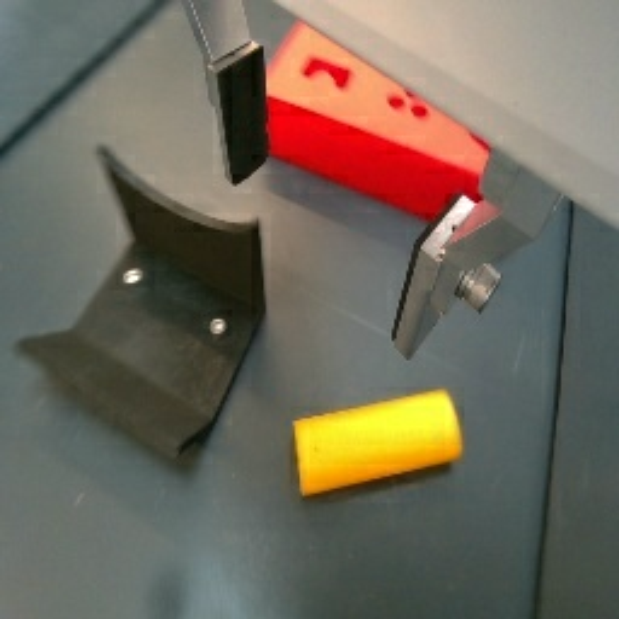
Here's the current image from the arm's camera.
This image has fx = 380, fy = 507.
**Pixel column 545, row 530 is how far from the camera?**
22.5 cm

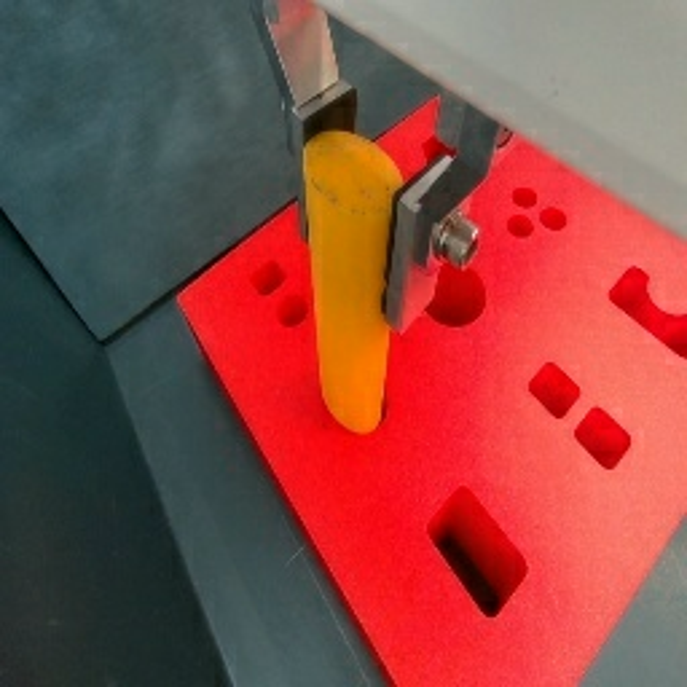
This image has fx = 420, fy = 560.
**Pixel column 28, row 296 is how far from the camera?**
25.0 cm

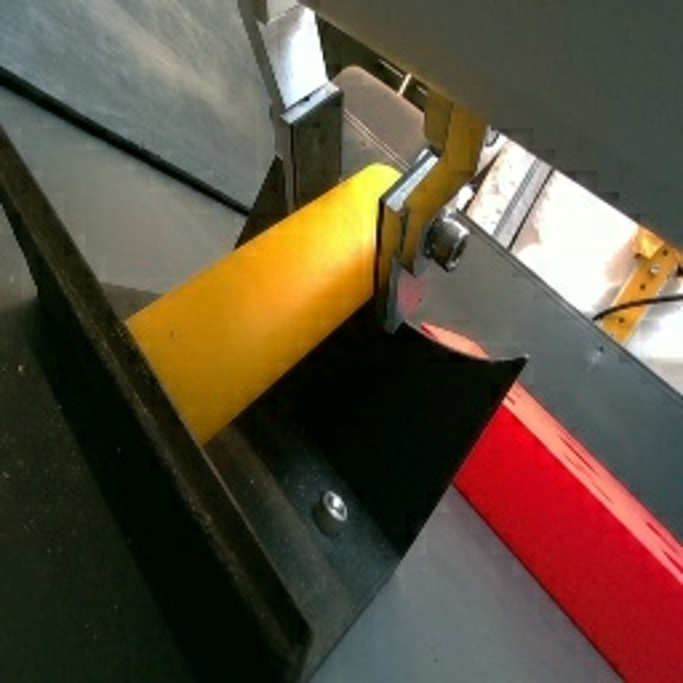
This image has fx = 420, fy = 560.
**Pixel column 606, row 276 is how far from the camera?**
56.8 cm

